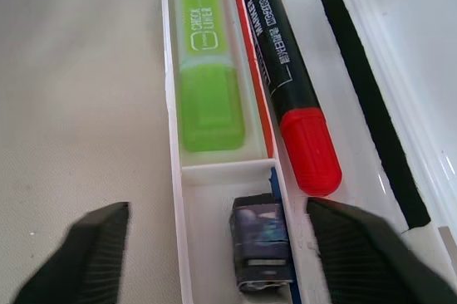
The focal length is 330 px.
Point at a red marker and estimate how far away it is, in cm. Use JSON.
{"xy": [295, 91], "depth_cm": 13.5}
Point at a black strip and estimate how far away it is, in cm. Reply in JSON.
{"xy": [370, 109], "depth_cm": 14.4}
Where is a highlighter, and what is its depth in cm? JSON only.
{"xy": [208, 76], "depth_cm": 14.2}
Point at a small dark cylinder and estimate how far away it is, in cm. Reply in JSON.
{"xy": [259, 242], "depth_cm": 10.9}
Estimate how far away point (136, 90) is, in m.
0.15
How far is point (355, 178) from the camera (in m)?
0.13
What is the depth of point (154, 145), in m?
0.14
